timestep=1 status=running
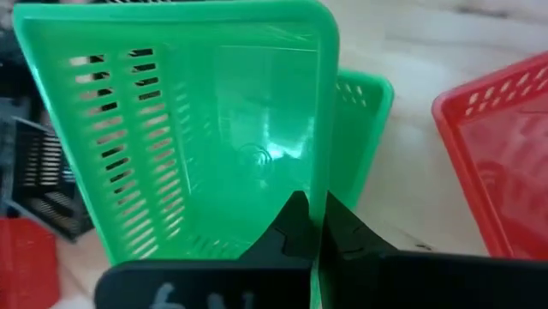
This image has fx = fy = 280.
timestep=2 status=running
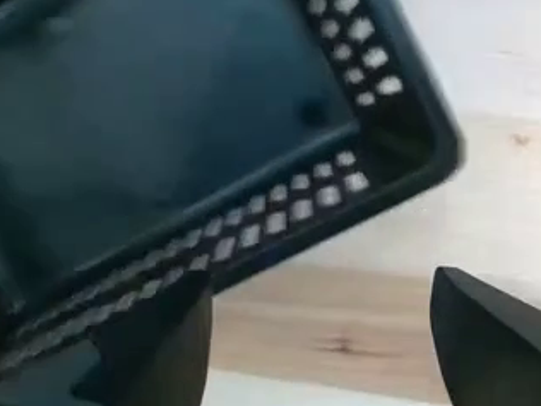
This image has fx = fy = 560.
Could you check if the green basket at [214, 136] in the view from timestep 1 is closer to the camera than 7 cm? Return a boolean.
false
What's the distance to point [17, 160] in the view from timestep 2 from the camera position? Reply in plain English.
17.8 cm, roughly.
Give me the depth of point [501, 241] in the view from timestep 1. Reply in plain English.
It's roughly 16.3 cm from the lens.
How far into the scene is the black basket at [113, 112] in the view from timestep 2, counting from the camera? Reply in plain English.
Approximately 17.2 cm.
